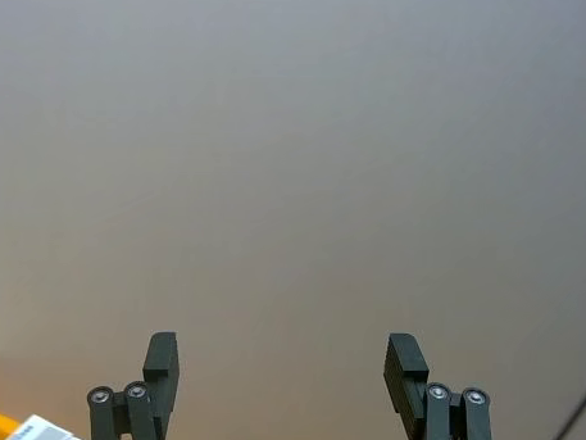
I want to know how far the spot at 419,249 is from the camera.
About 13.0 in.

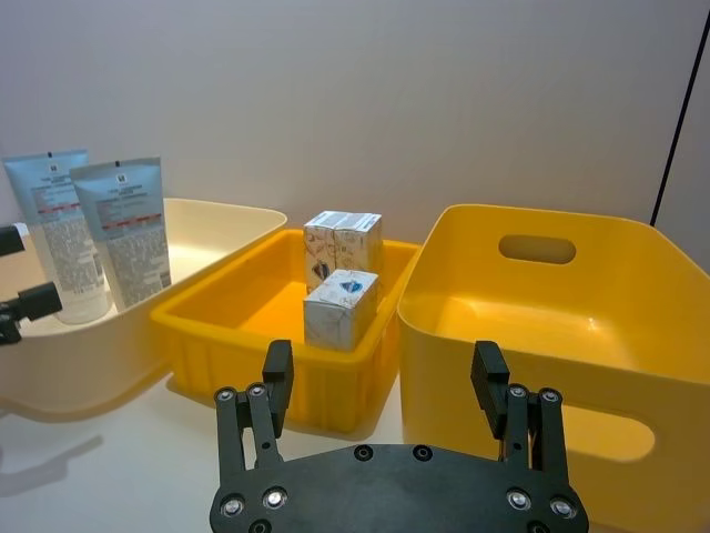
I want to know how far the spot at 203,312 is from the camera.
About 15.4 in.

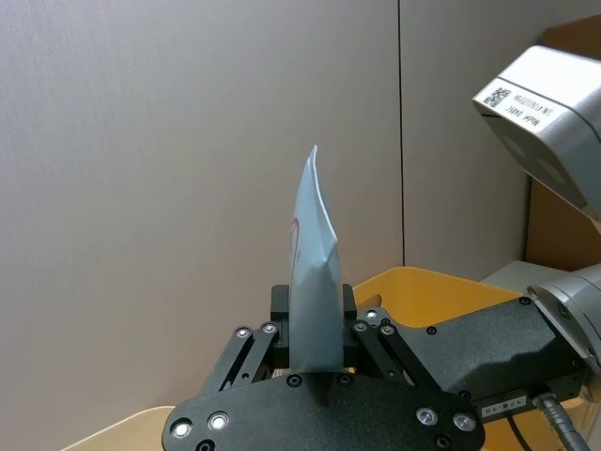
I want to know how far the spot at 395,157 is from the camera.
About 22.6 in.

